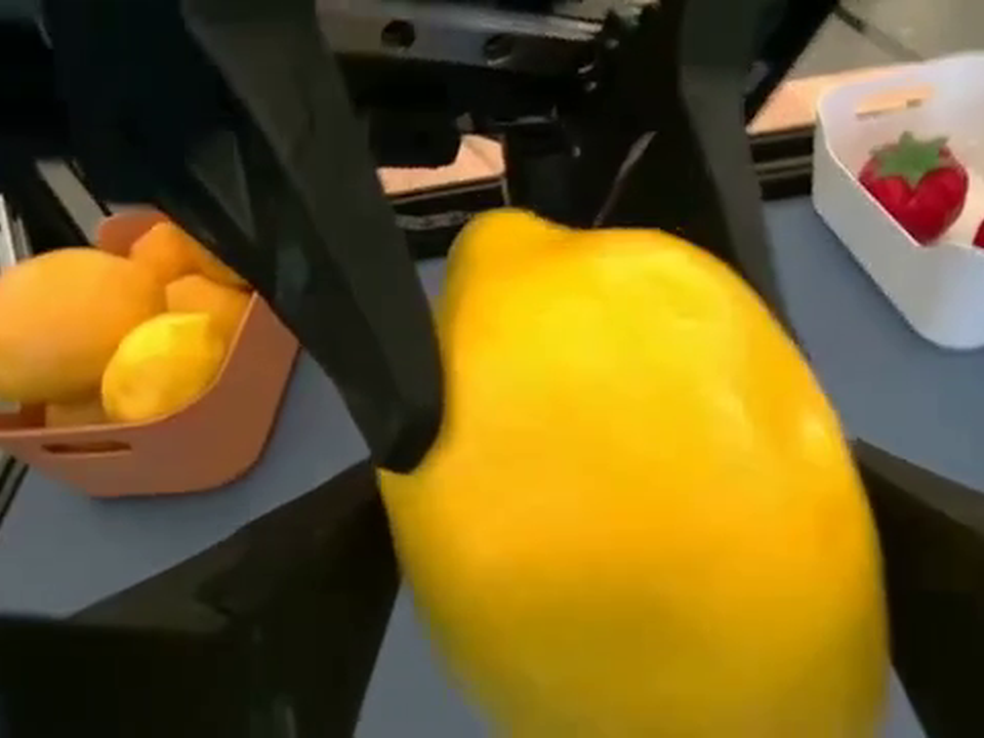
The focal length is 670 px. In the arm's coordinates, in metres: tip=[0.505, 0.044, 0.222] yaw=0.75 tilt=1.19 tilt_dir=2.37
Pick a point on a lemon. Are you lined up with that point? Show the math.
Lemon: pixel (169, 357)
Spot straight below the gripper: (607, 480)
Gap right in the picture ≈ -0.213 m
Gap up in the picture ≈ 0.181 m
Picture right, in the arm's axes = (cos(yaw), sin(yaw)) = (cos(0.75), sin(0.75)) = (0.732, 0.682)
Picture up, in the arm's axes = (-sin(yaw), cos(yaw)) = (-0.682, 0.732)
Move = gap right · picture right + gap up · picture up = -0.213 · (0.732, 0.682) + 0.181 · (-0.682, 0.732) = (-0.279, -0.013) m
Target = tip + move = (0.505, 0.044) + (-0.279, -0.013) = (0.226, 0.031) m
Distance to move = √((-0.279)² + (-0.013)²) = 0.279 m
Lined up (within 0.02 m)? 0.279 ≥ 0.02, so no
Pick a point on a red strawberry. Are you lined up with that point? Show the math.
Red strawberry: pixel (911, 175)
Spot straight below the gripper: (607, 480)
Gap right in the picture ≈ 0.202 m
Gap up in the picture ≈ 0.312 m
Picture right, in the arm's axes = (cos(yaw), sin(yaw)) = (cos(0.75), sin(0.75)) = (0.732, 0.682)
Picture up, in the arm's axes = (-sin(yaw), cos(yaw)) = (-0.682, 0.732)
Move = gap right · picture right + gap up · picture up = 0.202 · (0.732, 0.682) + 0.312 · (-0.682, 0.732) = (-0.065, 0.366) m
Target = tip + move = (0.505, 0.044) + (-0.065, 0.366) = (0.440, 0.410) m
Distance to move = √((-0.065)² + 0.366²) = 0.372 m
Lined up (within 0.02 m)? 0.372 ≥ 0.02, so no
